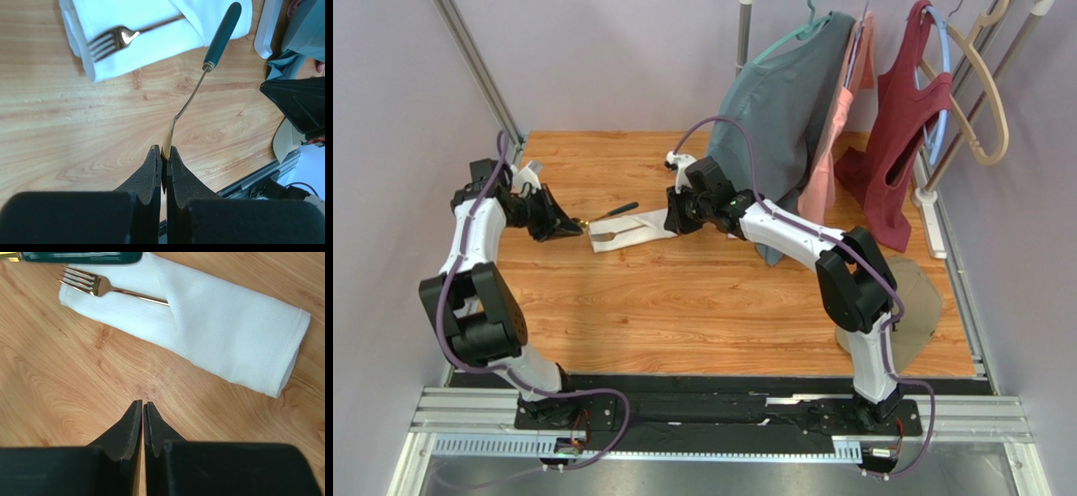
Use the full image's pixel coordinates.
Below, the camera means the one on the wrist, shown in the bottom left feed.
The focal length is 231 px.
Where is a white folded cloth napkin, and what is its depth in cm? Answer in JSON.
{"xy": [233, 332], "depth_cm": 20.6}
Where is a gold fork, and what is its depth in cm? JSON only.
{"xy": [87, 284], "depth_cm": 26.8}
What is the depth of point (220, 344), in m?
0.208
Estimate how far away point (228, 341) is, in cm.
20.6
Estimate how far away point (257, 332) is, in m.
0.197
